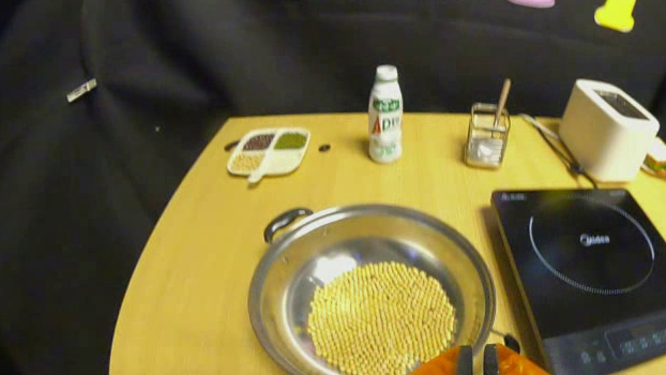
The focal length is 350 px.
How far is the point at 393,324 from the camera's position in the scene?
368mm

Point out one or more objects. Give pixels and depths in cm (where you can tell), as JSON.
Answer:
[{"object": "shallow steel pot", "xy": [372, 297], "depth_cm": 40.3}, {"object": "stick", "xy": [503, 96], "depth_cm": 60.9}, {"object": "wooden table", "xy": [183, 334]}, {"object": "white bottle", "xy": [386, 115], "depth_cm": 59.8}, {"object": "black induction cooktop", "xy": [602, 270], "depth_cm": 32.1}, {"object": "white toaster", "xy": [608, 129], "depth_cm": 46.4}]

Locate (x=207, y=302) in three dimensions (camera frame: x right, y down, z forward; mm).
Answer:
(-197, 176, 451)

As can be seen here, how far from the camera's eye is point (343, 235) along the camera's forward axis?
17.12 inches

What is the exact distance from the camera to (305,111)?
3.020 ft

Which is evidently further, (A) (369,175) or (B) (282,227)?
(A) (369,175)

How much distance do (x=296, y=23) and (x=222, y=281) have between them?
25.58 inches

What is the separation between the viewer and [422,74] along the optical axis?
835 millimetres

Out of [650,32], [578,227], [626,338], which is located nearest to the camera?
[626,338]

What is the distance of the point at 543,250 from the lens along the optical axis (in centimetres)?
37.3

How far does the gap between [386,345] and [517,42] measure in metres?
0.84

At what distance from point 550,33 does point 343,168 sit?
0.67 metres

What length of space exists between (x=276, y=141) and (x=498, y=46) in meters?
0.61

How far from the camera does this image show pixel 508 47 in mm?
744

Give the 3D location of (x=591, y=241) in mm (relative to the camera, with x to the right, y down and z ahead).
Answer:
(343, 88, 362)

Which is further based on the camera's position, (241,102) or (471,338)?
(241,102)

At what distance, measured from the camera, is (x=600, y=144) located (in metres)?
0.49

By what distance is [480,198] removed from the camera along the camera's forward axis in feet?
1.79
